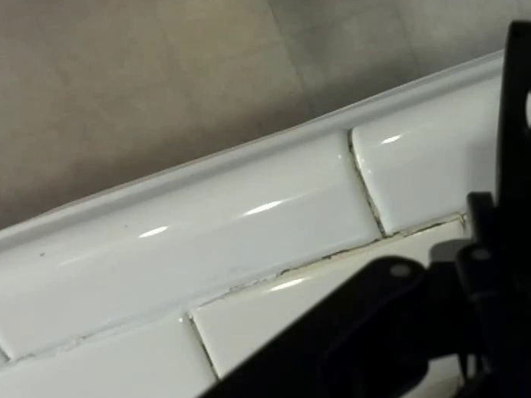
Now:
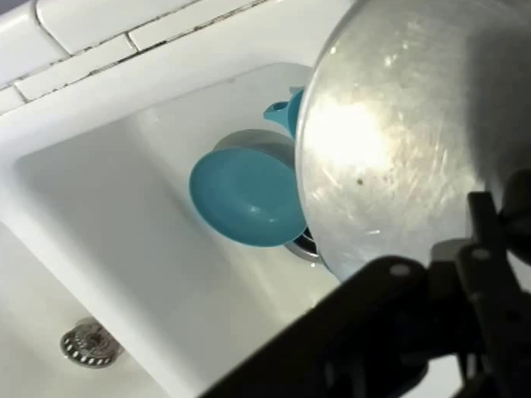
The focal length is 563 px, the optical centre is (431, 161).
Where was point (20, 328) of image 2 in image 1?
out of view
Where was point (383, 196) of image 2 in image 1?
out of view
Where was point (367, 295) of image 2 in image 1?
on the gripper
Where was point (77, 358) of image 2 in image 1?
out of view
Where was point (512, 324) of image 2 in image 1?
on the gripper
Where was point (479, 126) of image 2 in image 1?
out of view
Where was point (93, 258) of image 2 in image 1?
out of view
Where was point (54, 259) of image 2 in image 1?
out of view
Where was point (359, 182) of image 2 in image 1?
out of view
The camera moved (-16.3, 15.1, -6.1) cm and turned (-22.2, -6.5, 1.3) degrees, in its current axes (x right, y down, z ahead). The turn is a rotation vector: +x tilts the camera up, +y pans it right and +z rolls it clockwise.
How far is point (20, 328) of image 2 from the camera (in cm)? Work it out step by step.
Same point in image 1: out of view, so can't triangulate
Estimated depth ≈ 82.0 cm
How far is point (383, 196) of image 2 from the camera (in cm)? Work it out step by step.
Same point in image 1: out of view, so can't triangulate
Estimated depth ≈ 18.3 cm
